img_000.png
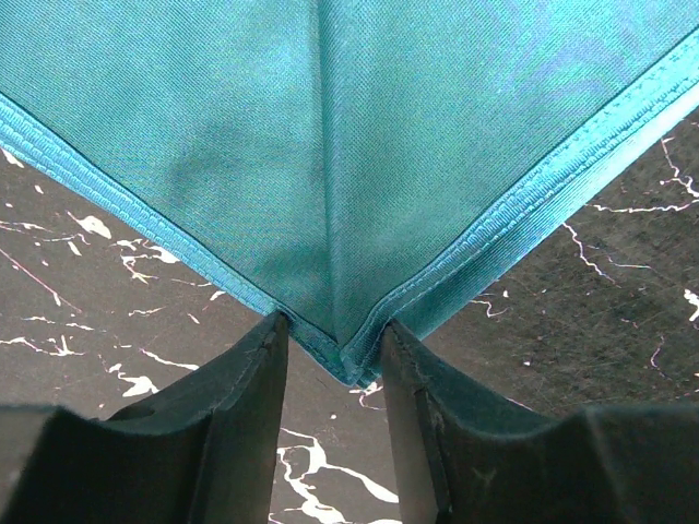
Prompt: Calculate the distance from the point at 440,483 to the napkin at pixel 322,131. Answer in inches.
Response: approx. 3.4 inches

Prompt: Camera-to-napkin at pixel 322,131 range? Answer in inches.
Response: approx. 4.7 inches

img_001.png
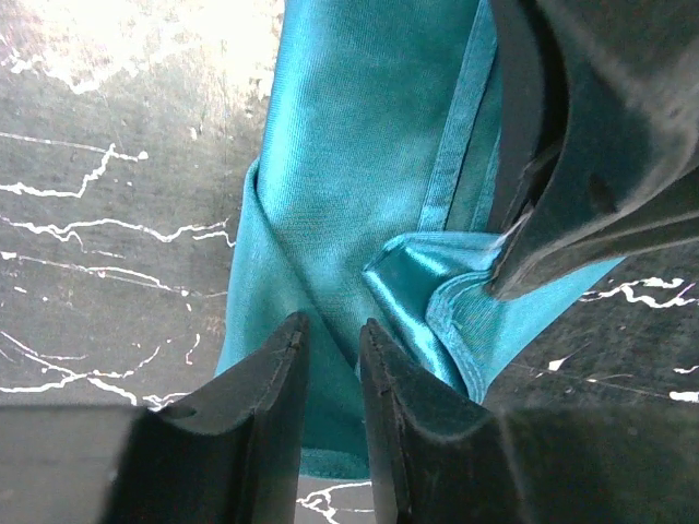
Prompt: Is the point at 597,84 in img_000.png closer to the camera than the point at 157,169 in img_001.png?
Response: yes

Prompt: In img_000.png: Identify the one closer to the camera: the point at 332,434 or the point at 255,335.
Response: the point at 255,335

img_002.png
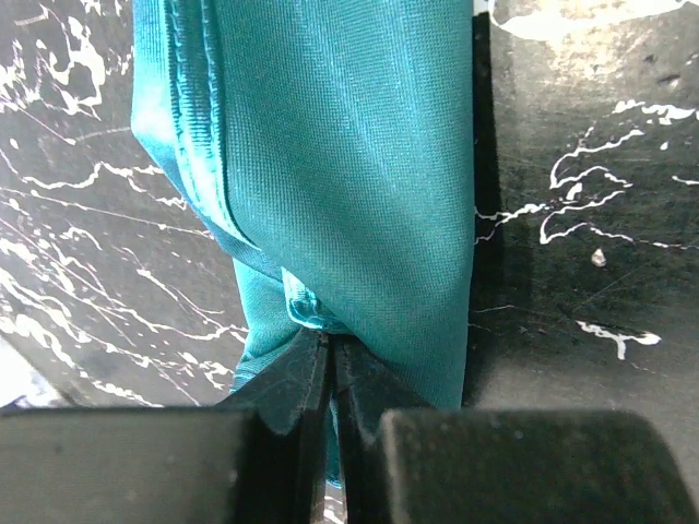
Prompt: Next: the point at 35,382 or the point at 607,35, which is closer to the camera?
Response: the point at 607,35

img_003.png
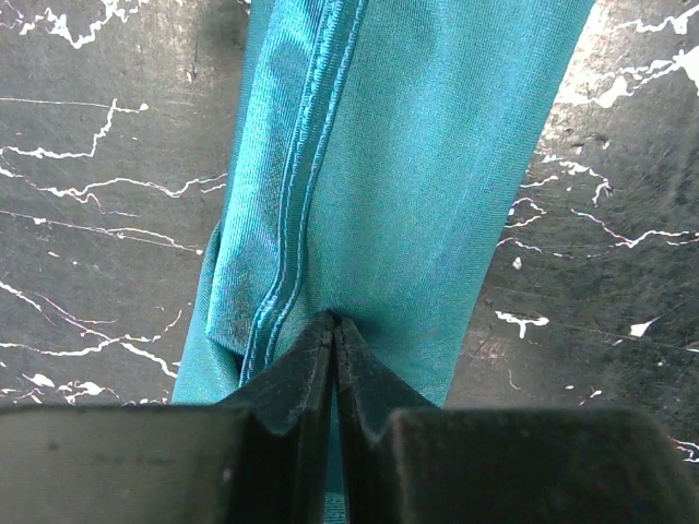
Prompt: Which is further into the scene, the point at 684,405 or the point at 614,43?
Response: the point at 684,405

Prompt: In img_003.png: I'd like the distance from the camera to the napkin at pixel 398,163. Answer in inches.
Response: approx. 5.1 inches

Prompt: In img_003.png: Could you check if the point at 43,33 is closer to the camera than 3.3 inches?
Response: no

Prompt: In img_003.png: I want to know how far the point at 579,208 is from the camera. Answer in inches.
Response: approx. 5.3 inches

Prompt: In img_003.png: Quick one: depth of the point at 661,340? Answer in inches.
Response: approx. 5.7 inches

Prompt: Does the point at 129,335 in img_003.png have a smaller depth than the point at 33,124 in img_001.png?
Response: no

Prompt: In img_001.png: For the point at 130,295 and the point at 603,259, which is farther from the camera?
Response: the point at 130,295

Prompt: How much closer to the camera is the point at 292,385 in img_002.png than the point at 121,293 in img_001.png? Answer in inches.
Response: 2.9 inches

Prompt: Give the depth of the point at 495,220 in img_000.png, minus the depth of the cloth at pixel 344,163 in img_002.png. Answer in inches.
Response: 1.0 inches

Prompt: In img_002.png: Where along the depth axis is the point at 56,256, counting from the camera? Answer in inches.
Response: approx. 10.6 inches

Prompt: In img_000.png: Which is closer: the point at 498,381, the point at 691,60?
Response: the point at 691,60

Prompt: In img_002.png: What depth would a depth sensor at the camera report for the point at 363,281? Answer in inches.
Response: approx. 4.1 inches

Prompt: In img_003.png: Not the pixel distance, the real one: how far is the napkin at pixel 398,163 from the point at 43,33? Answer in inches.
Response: approx. 4.5 inches

